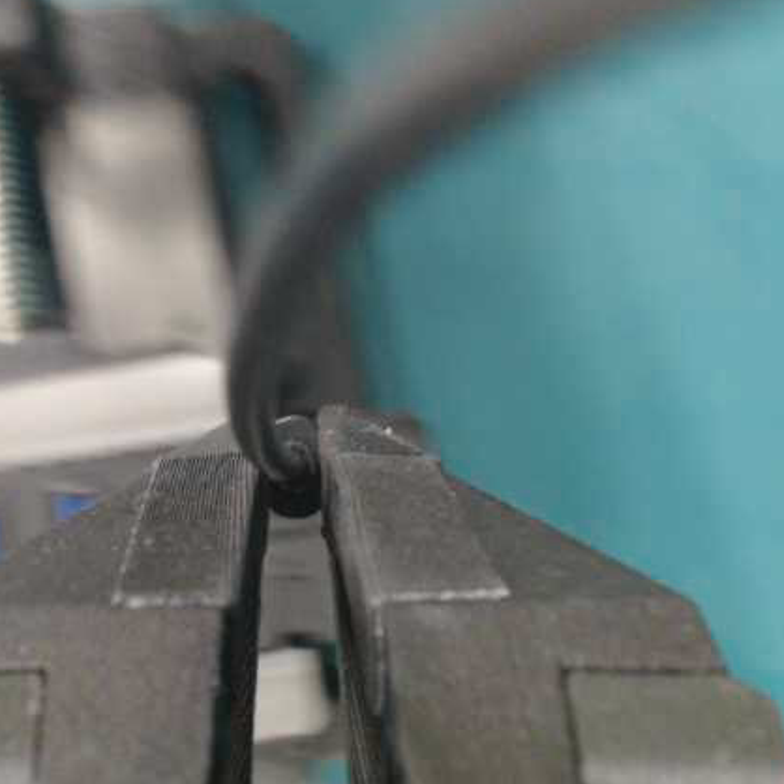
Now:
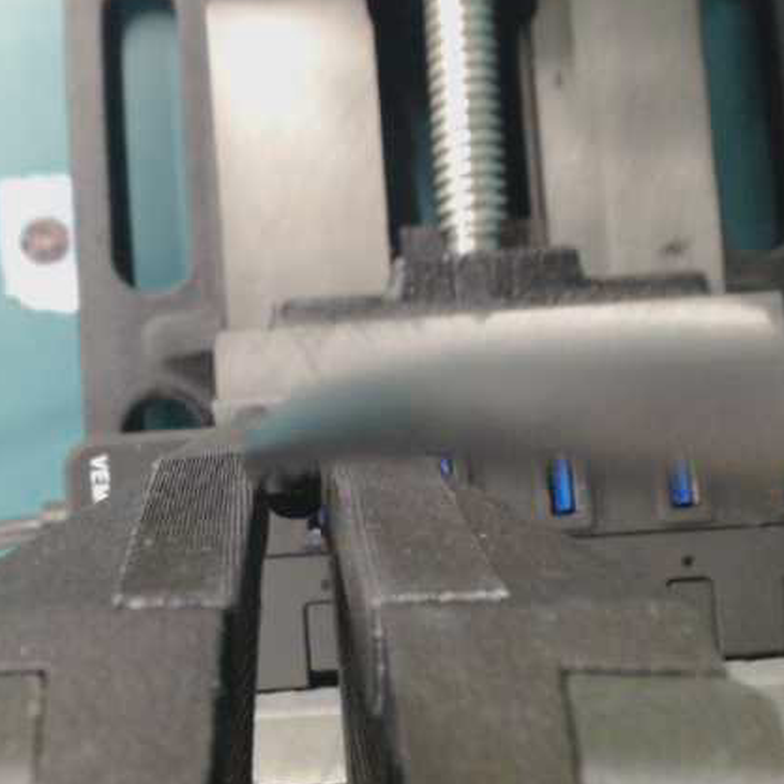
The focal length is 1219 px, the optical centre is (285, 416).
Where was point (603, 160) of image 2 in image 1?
[119, 259]
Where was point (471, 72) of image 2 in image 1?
out of view
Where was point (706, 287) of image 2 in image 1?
[183, 351]
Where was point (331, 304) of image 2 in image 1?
out of view
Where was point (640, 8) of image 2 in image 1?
[142, 136]
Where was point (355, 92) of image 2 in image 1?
out of view
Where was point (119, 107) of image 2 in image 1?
out of view
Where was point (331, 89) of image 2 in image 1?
out of view
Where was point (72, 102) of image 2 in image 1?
out of view
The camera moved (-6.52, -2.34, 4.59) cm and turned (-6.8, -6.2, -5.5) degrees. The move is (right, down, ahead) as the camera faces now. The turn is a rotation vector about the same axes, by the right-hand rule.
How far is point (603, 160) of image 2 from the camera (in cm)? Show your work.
Same point in image 1: (119, 259)
Lens distortion: small
With the camera's turn undone = (119, 259) rotated by (6.8, 6.2, 5.5) degrees = (273, 102)
Shift in x = 273 - 603 = -330 px
Pixels from centre = 273 - 285 = -12 px
Depth = (focal length * move right - pixels from centre * move ahead) / shift = (1219 * (-6.52) - (-12) * 4.59) / (-330) = (-7947.88 - (-55.08)) / (-330) = -7892.8 / (-330) = 23.9 cm
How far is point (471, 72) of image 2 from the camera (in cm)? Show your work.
Same point in image 1: out of view, so can't triangulate
Depth by eye: about 22.7 cm
